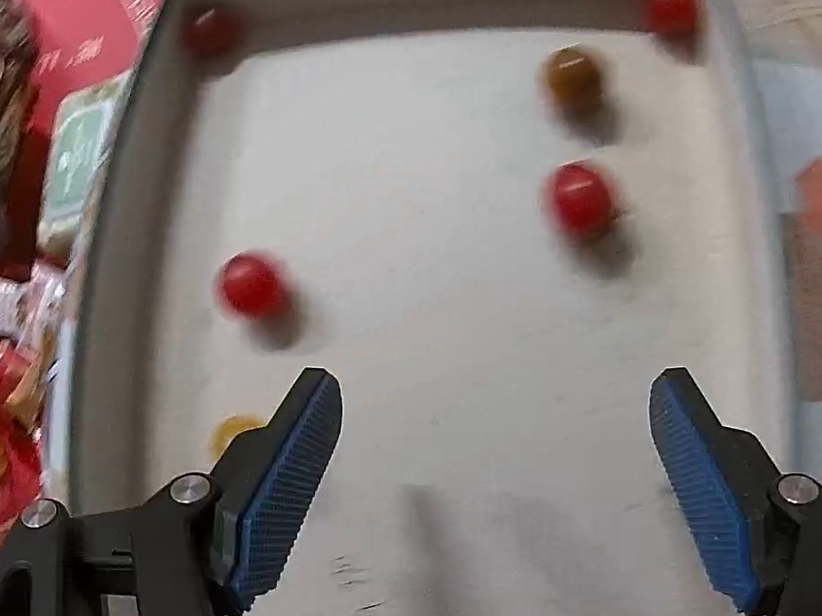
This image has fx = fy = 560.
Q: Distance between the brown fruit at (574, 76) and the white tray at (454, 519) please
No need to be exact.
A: 6 in
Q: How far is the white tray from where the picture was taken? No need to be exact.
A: 6 in
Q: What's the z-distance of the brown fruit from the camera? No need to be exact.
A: 7 in
